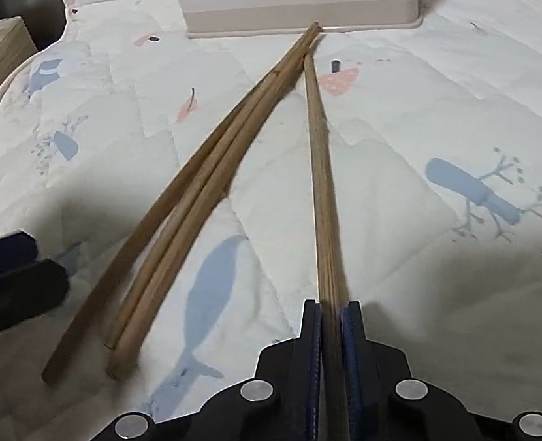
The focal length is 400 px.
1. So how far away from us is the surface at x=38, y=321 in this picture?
About 0.164 meters.
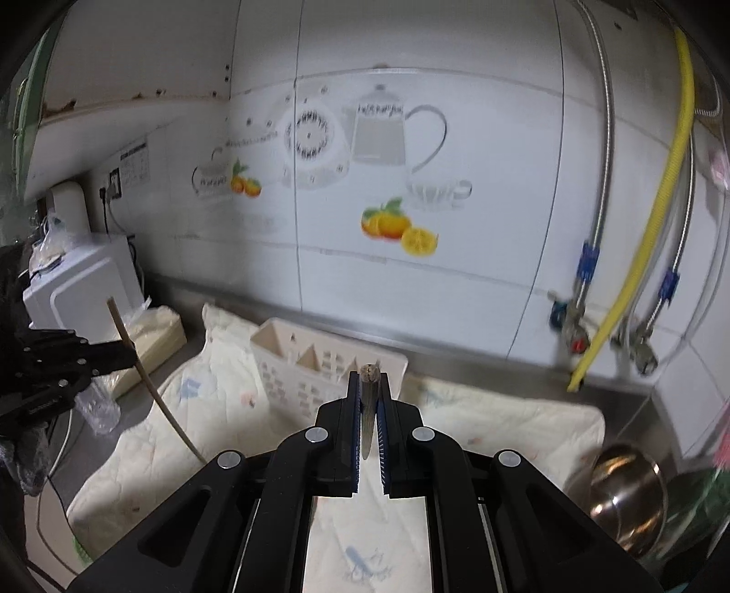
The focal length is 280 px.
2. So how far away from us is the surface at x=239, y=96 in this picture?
About 0.298 meters.
